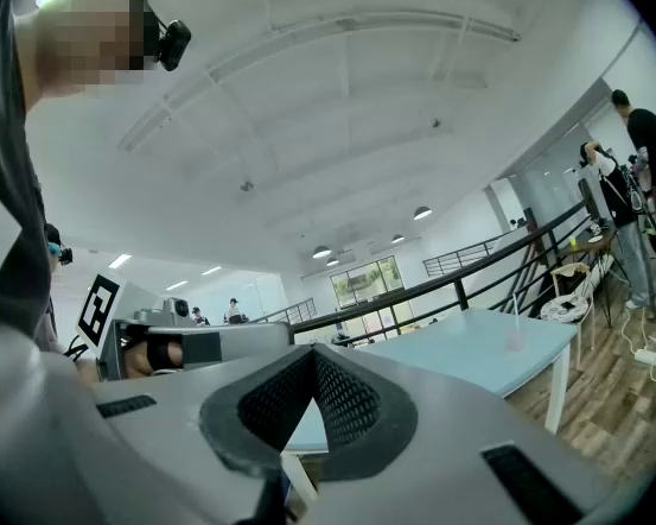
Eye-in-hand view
What distance separates the surface at <214, 155> from the camera (centimetres)? No need to be exact. Say it as you would aloud.
Two hundred twenty centimetres.
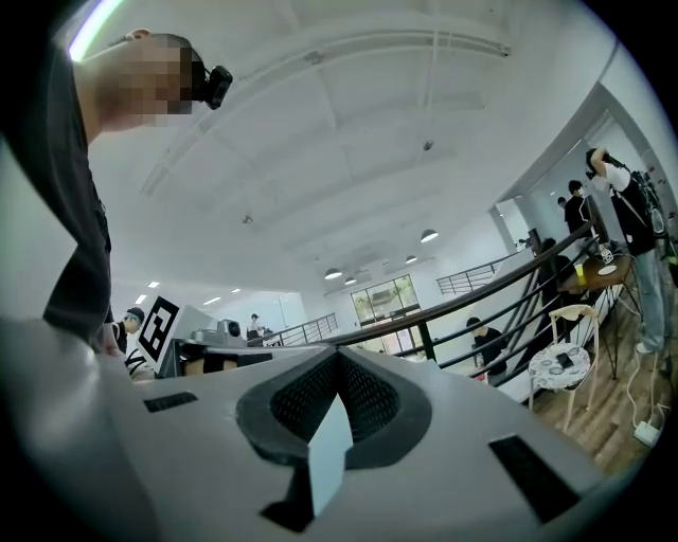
What distance separates the surface at <426, 236> from the camera (centimetres)? No need to be exact. Say it as you would aloud.
Four hundred twenty-one centimetres.
